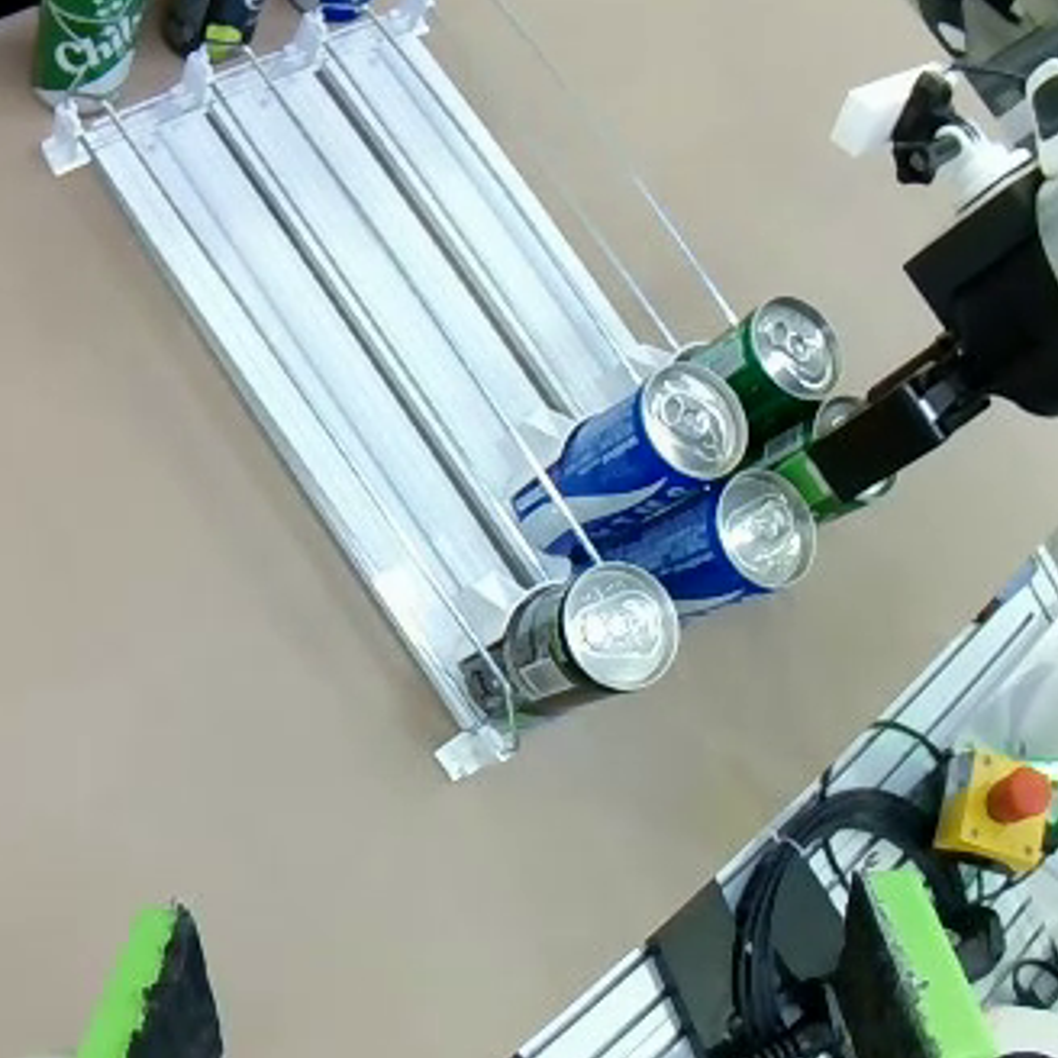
Query: need width of the Pepsi can at column 666, row 443
[1] 2.0 inches
[2] 1.1 inches
Result: 1
Query: the rack at column 414, row 330 vs the Pepsi can at column 666, row 443, which is further away
[1] the Pepsi can
[2] the rack
Result: 2
Query: Can you measure the rack at column 414, row 330 to the Pepsi can at column 666, row 443?
[1] 4.1 inches
[2] 7.1 inches
[3] 1.3 inches
[4] 2.3 inches
Result: 2
